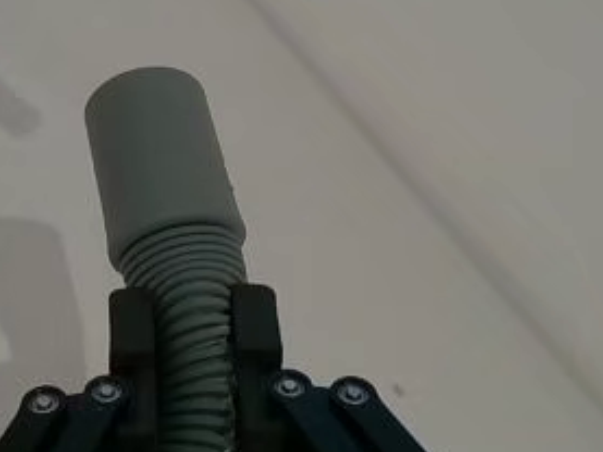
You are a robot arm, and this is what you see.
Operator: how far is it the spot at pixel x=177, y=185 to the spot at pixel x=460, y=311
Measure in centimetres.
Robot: About 35.3 centimetres, straight-line.
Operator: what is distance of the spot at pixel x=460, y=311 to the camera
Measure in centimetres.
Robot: Around 50.6 centimetres.
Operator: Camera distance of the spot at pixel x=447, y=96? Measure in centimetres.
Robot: 64.2 centimetres or so.
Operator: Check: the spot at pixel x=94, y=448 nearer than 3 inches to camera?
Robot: no
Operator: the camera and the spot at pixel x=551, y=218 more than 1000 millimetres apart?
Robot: no
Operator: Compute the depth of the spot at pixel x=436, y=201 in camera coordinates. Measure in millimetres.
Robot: 650 millimetres.
